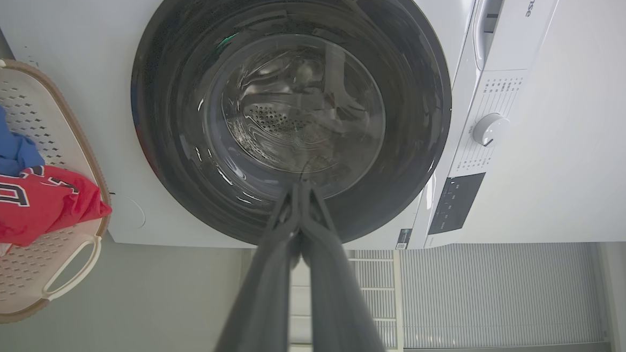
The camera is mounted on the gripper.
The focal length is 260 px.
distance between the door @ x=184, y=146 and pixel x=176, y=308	810 millimeters
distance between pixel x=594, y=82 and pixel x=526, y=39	170 millimeters
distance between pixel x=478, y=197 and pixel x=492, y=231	135 millimeters
